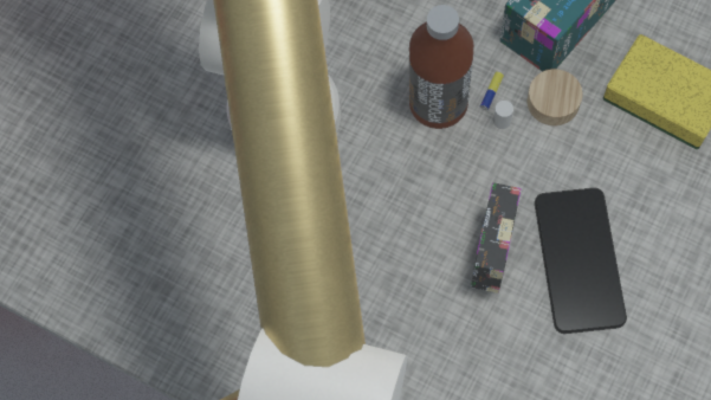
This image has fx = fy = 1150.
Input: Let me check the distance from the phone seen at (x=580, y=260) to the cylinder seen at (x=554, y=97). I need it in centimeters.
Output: 17.9 cm
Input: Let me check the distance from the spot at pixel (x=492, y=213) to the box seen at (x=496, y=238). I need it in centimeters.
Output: 2.6 cm
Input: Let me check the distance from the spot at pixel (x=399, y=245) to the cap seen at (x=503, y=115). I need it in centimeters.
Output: 17.4 cm
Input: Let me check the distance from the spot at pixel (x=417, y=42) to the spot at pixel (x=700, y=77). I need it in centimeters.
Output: 31.5 cm
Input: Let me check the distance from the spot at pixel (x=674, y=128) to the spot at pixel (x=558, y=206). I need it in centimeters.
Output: 14.8 cm
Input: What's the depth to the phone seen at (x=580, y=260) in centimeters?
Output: 115.9 cm
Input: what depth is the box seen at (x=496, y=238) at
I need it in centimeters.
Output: 110.5 cm
